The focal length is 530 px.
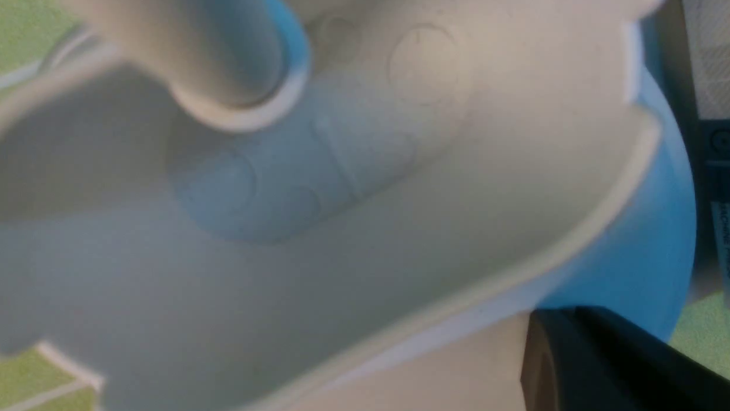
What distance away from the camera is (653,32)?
0.402ft

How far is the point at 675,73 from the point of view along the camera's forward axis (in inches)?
4.77

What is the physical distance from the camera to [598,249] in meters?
0.12

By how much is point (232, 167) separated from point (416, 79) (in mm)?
40

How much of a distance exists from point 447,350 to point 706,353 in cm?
9.2

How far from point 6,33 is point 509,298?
0.13 m

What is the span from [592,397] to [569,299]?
0.03 metres

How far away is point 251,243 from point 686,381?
8.1 centimetres

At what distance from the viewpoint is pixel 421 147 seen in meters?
0.11

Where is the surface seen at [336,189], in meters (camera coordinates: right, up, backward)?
(-0.006, 0.003, -0.110)

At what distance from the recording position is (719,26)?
107 millimetres

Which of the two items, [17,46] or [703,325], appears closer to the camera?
[17,46]

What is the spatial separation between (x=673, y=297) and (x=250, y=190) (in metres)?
0.10

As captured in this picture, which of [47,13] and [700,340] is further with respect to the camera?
[700,340]

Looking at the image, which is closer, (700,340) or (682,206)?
(682,206)

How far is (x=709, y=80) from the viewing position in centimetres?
11.4

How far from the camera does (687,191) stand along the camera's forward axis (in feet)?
0.38

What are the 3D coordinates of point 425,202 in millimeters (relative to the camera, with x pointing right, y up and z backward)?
(13, 1, -109)

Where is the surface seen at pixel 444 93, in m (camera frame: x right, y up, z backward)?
(0.015, 0.022, -0.103)

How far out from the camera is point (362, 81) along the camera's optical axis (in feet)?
0.34

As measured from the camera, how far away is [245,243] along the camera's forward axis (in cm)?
11.1
